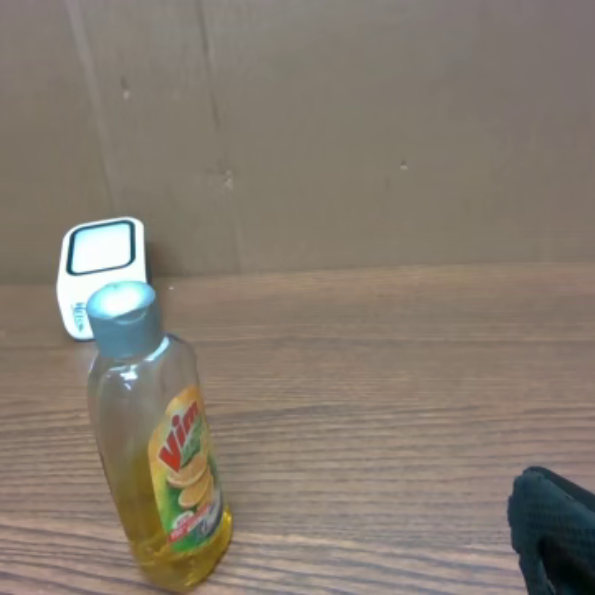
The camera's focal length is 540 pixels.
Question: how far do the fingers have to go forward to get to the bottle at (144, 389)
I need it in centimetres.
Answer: 12.9 centimetres

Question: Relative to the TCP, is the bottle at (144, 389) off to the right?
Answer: no

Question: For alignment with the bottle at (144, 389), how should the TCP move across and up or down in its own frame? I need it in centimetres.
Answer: left by 5.0 centimetres, then down by 6.7 centimetres

